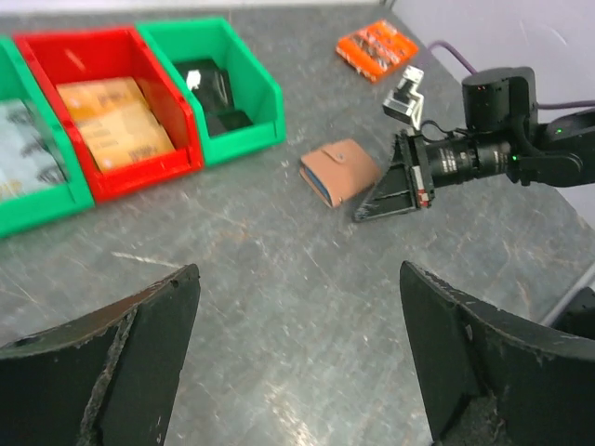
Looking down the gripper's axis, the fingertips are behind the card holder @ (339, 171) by 0.299 m.
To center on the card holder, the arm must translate right.
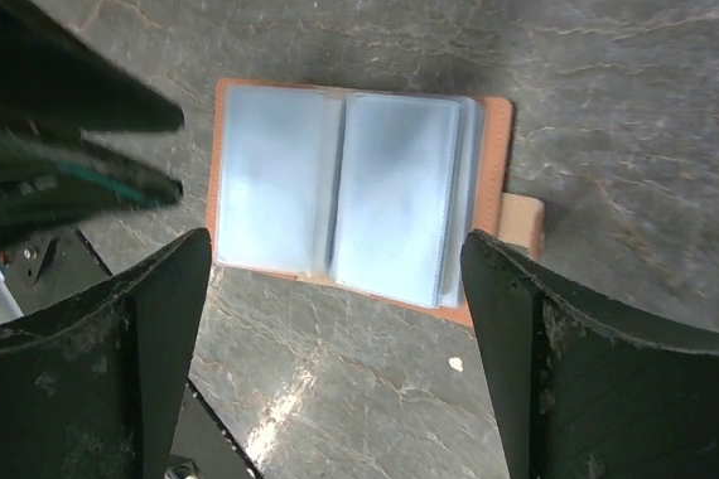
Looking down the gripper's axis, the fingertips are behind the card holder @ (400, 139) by 0.079 m.
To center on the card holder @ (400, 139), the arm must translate right.
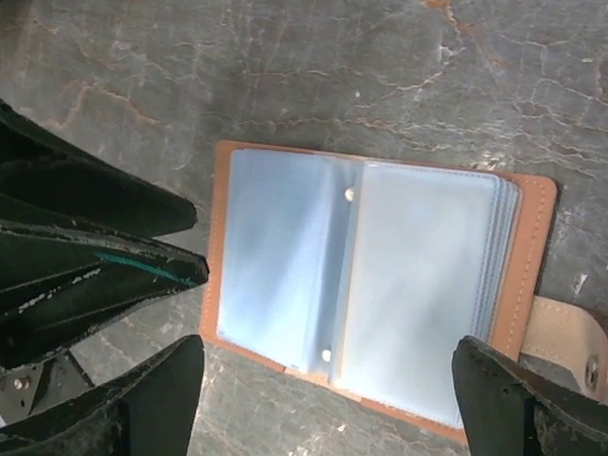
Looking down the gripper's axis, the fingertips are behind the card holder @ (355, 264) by 0.056 m.
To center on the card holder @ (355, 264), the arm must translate right.
